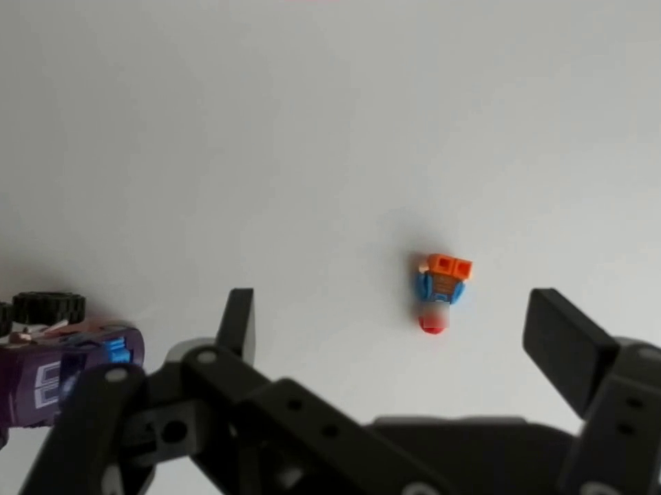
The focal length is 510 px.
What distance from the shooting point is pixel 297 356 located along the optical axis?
228 mm

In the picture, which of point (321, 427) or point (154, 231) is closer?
point (321, 427)

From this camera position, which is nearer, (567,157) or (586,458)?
(586,458)

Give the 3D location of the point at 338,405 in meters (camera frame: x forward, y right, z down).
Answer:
(0.231, 0.003, 0.073)

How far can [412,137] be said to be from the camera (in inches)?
9.19

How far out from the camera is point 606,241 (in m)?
0.244

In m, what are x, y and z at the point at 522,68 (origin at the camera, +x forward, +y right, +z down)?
(0.239, 0.088, -0.082)

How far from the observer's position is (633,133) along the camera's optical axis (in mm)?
244

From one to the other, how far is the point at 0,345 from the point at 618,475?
18.3 centimetres

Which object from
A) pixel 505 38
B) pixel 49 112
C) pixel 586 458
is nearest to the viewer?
pixel 586 458

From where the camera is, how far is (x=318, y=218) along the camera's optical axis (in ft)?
0.752

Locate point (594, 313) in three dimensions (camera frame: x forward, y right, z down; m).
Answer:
(0.243, 0.122, 0.031)

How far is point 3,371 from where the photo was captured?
0.153 meters

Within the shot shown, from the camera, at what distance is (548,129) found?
0.788ft

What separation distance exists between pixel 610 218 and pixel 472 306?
76 millimetres

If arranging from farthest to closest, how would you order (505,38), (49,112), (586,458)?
(505,38)
(49,112)
(586,458)

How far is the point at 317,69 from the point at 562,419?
19.8 centimetres

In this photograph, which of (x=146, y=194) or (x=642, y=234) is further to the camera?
(x=642, y=234)

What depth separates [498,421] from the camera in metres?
0.099

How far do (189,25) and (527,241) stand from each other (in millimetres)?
182

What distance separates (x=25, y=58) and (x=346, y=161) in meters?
0.150

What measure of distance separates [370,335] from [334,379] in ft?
0.086

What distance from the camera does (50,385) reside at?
16.2 cm
